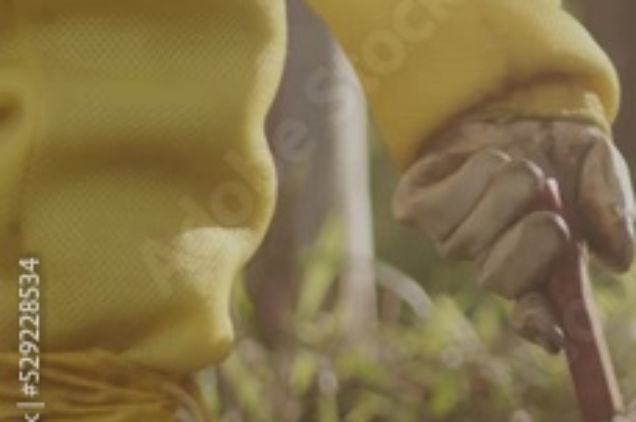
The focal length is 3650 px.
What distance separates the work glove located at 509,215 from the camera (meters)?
1.66 meters

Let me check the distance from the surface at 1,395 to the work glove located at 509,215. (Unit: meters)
0.32 meters

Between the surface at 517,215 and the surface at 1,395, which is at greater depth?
the surface at 517,215

